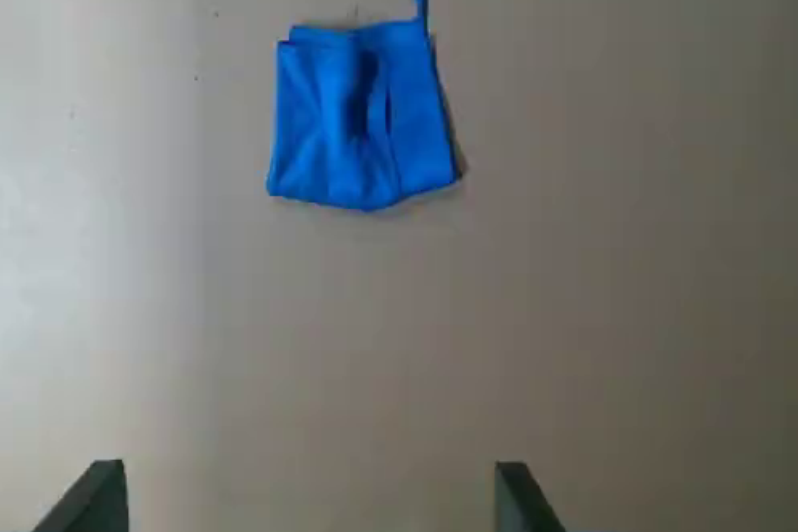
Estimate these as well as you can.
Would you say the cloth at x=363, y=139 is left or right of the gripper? Hmm, right.
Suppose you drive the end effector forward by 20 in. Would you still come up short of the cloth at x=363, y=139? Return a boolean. False
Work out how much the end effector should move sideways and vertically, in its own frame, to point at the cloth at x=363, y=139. Move the gripper 0.8 in right and 4.1 in up.
